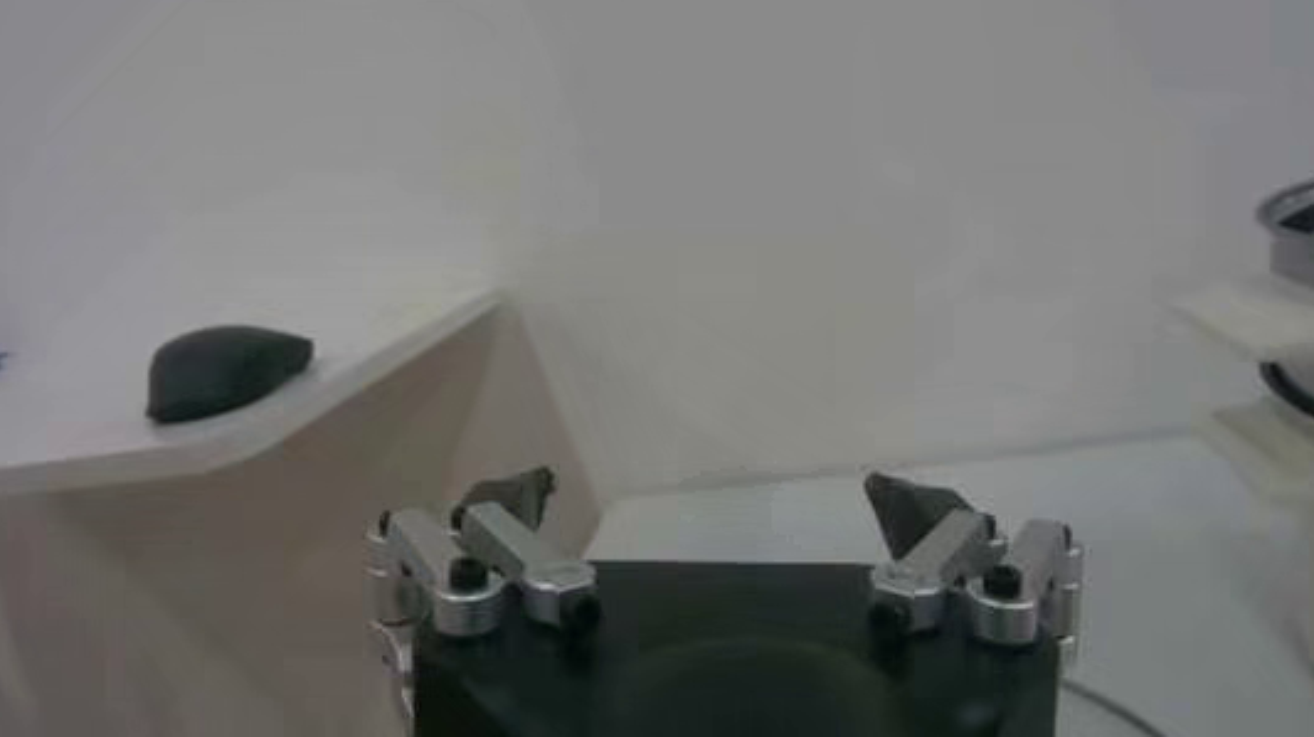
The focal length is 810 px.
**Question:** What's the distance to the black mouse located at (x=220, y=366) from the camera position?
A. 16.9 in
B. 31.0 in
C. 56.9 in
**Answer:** A

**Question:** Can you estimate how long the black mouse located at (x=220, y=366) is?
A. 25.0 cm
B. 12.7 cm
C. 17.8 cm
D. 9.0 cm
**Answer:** D

